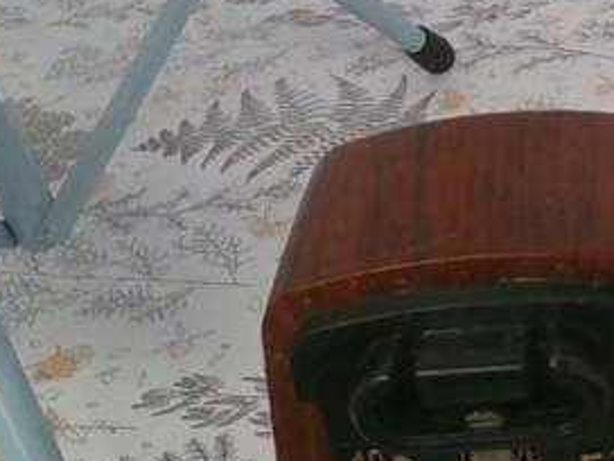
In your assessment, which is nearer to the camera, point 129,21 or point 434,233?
point 434,233

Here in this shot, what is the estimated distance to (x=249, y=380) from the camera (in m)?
0.377

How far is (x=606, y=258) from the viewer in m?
0.073

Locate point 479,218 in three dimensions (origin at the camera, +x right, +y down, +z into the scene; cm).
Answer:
(1.4, -0.1, 8.0)

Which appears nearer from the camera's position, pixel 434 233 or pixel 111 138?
pixel 434 233

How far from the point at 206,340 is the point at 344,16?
28.5cm

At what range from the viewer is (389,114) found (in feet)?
1.670

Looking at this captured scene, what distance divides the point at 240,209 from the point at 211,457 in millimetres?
152

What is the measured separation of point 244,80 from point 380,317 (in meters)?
0.510

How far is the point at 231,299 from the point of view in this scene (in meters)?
0.420

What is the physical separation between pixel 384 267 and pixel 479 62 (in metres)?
0.469

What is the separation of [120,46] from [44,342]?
10.83 inches

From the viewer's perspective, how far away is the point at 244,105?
55.5 centimetres

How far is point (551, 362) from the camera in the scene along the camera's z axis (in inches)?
2.90

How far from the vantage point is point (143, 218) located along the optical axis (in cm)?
49.0

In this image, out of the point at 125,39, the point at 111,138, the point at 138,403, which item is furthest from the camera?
the point at 125,39

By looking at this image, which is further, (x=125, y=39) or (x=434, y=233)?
(x=125, y=39)

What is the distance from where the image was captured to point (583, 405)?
0.075 metres

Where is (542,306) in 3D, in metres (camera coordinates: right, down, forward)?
(0.018, 0.006, 0.074)

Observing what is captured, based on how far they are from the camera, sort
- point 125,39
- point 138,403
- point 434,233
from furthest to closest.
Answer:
1. point 125,39
2. point 138,403
3. point 434,233

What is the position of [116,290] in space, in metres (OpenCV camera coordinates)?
(-0.078, 0.027, 0.448)

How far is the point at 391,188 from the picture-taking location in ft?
0.283

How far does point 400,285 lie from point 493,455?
0.63 inches
